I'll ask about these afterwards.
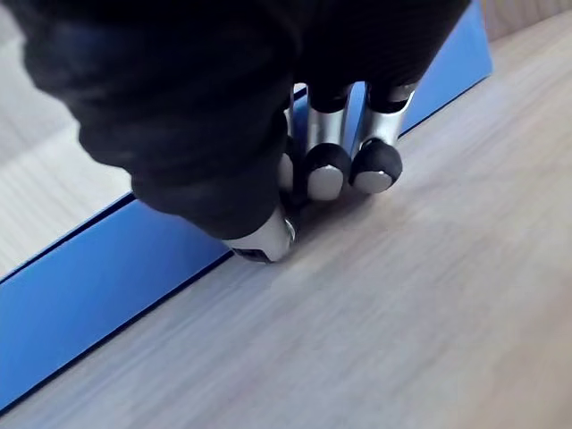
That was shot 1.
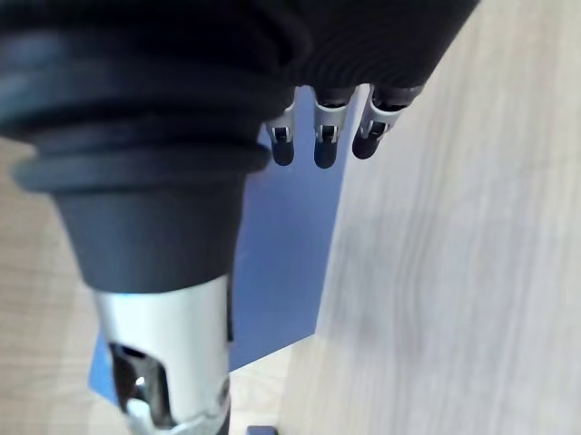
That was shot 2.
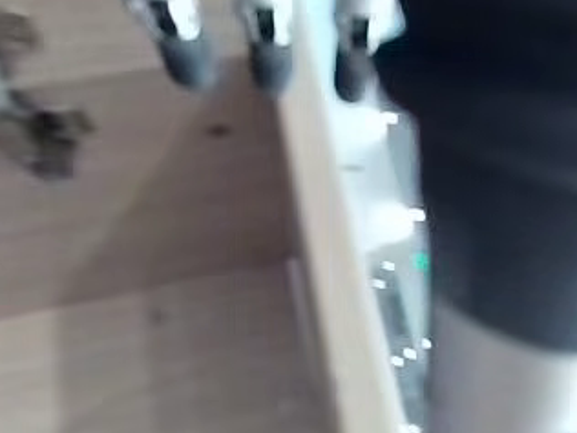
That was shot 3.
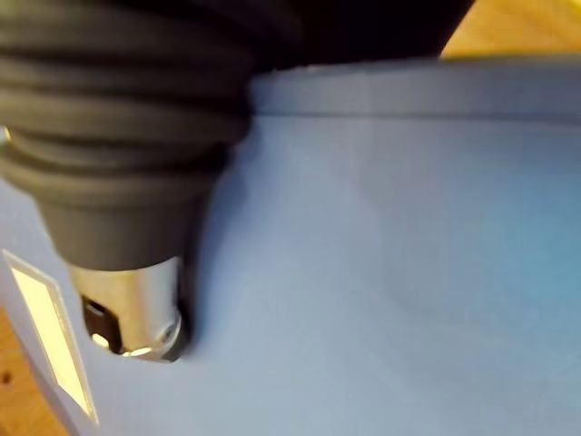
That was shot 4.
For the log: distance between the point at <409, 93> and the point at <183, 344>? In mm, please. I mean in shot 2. 99
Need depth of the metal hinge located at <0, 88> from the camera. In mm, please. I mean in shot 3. 196
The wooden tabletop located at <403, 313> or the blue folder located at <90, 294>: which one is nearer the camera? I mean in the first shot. wooden tabletop
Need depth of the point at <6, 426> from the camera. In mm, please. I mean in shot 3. 432
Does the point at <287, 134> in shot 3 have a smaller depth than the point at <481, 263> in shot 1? no
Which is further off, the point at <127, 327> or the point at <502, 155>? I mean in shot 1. point at <127, 327>
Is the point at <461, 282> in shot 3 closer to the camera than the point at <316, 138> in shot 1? yes
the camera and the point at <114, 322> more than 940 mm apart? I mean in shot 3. no
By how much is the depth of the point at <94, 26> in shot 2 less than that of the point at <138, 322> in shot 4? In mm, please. 63
